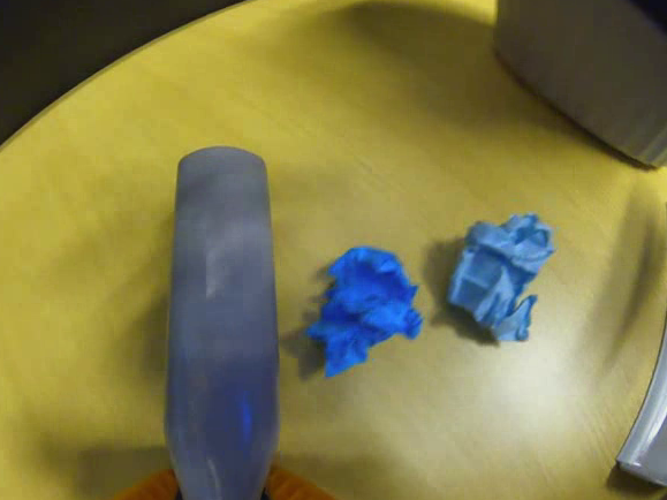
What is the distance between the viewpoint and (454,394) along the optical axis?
0.145m

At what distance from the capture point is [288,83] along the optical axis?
8.93 inches

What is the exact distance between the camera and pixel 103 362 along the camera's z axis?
0.477ft

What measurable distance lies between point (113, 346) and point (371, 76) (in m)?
0.249

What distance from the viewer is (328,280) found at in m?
0.166

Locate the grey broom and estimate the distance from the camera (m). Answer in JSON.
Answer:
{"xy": [221, 316], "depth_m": 0.103}

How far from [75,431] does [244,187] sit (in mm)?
157

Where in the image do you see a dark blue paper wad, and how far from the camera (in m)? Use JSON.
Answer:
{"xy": [365, 305], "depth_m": 0.138}

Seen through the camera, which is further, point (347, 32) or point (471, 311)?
point (347, 32)

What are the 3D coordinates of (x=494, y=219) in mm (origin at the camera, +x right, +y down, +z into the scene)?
(86, -20, 181)

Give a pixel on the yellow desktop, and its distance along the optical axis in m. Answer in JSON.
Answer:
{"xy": [85, 225], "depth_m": 0.177}

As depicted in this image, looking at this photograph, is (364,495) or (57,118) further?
(57,118)

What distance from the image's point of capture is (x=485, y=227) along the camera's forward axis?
15.3 cm

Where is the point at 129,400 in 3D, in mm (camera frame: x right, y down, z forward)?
(-92, 79, 137)

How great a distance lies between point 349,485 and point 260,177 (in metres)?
0.147

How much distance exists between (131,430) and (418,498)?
13.7 centimetres

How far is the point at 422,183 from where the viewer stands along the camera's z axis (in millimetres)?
190

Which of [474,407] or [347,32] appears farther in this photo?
[347,32]

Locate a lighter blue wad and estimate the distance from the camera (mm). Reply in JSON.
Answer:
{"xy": [501, 273], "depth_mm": 145}

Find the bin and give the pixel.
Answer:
(582,63)

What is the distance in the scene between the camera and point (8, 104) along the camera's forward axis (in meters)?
0.181

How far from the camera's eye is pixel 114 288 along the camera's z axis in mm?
162
